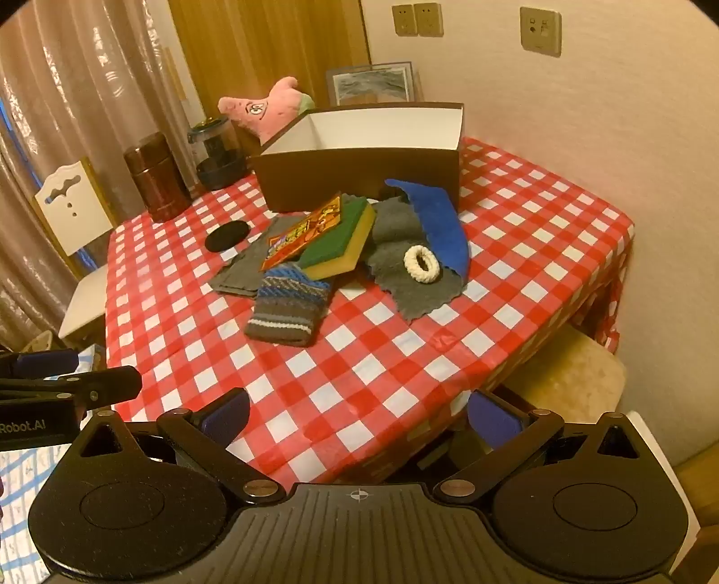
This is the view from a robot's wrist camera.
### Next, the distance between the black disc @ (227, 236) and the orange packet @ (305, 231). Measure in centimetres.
19.4 centimetres

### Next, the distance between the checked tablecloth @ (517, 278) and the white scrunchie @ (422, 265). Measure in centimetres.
12.4 centimetres

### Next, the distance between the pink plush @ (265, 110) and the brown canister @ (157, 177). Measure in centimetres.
29.3 centimetres

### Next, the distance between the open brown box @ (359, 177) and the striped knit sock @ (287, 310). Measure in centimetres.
23.3 centimetres

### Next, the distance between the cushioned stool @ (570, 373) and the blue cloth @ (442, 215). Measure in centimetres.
35.3 centimetres

